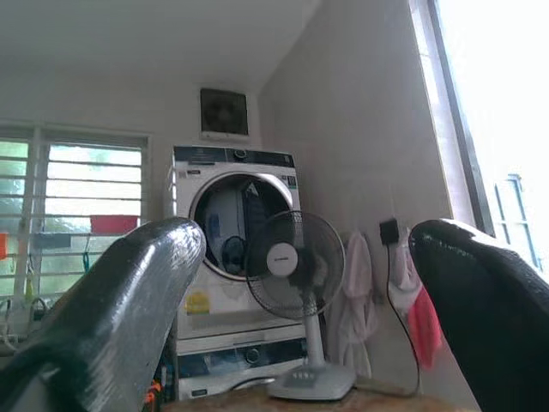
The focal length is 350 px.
The camera is separated from point [453, 269] by 8cm.
Measured in 3D, the distance from point [478, 207] to point [301, 248] is 52cm.
The nearer to the camera, of point [301, 248] and point [478, 207], is point [478, 207].
In camera coordinates, point [411, 342] has a depth of 99cm.
In camera coordinates, point [498, 204] has a depth of 102cm.
The distance between the lens and point [326, 303] is 104cm.
Along the camera's viewing axis, point [451, 99] is 102cm out.
